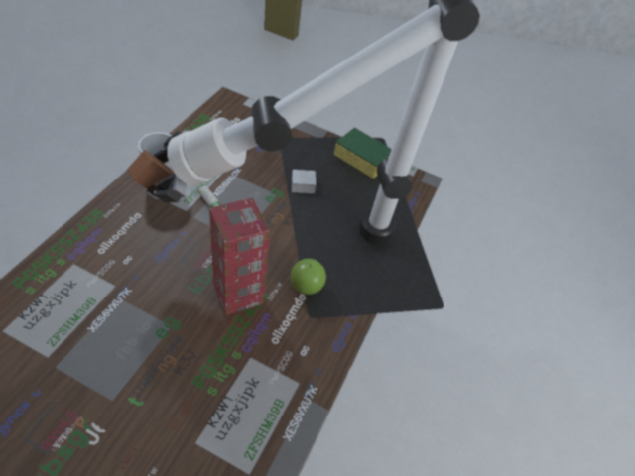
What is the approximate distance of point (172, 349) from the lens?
2.665 ft

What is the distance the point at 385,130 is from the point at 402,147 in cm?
186.7

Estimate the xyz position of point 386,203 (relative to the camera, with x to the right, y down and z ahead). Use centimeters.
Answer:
(12.7, -6.3, 93.2)

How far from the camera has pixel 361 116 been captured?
268.7 centimetres

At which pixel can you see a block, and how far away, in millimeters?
(148, 170), 771 millimeters

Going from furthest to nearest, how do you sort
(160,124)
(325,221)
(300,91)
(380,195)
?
(160,124) → (325,221) → (380,195) → (300,91)

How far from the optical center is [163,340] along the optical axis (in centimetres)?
82.0

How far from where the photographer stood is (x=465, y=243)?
2207 mm

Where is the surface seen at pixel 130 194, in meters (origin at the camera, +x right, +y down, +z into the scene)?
(-0.373, -0.086, 1.006)

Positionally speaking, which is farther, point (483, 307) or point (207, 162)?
point (483, 307)

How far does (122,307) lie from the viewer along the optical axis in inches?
33.37

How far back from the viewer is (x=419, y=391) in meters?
1.744

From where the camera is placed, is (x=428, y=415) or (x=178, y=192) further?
(x=428, y=415)

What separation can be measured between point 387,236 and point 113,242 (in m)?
0.516

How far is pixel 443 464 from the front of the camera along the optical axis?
1.598 meters

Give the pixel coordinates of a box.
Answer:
[239, 254]

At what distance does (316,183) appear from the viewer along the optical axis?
3.585ft

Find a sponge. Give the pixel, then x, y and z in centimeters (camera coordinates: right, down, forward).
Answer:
[361,151], at (9.8, -19.3, 111.8)

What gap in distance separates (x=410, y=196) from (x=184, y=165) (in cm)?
54.5

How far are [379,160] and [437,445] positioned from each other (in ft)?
3.366
